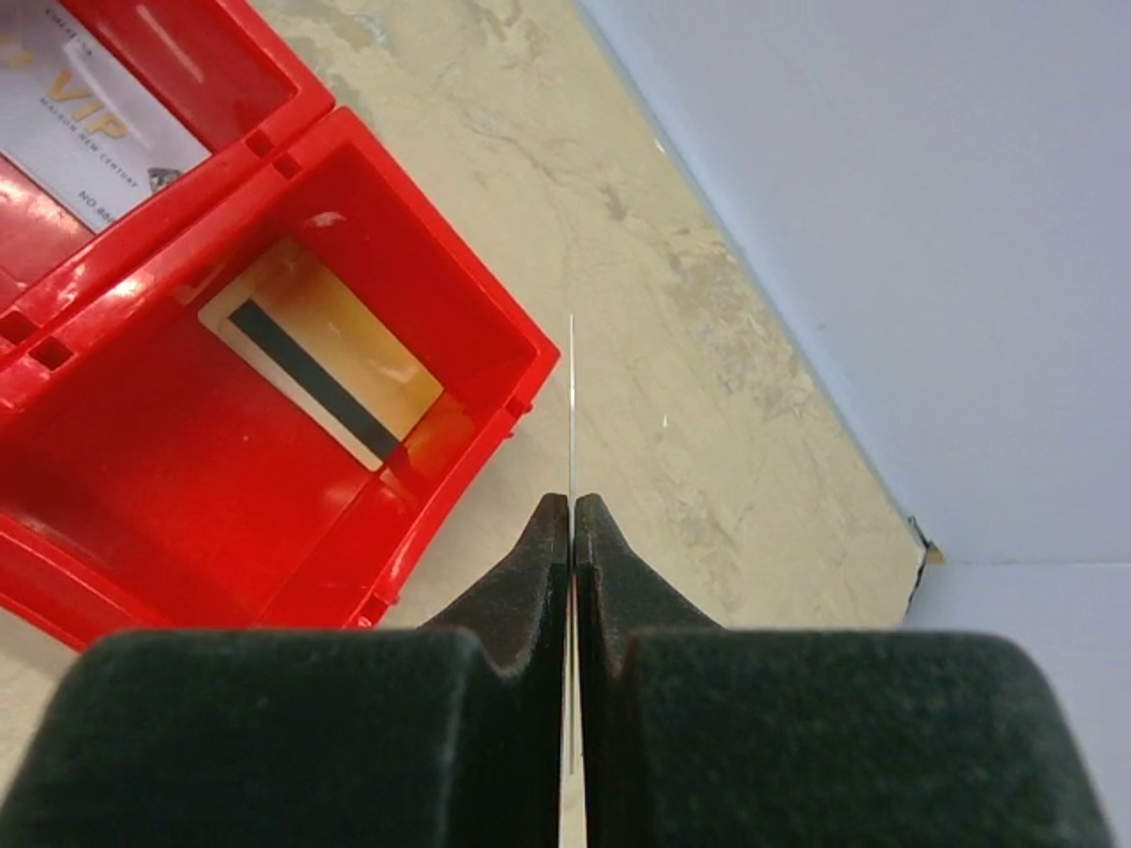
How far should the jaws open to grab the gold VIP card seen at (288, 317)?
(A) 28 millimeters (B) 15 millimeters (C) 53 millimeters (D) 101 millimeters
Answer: C
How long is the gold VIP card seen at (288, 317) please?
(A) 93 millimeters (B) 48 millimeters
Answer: A
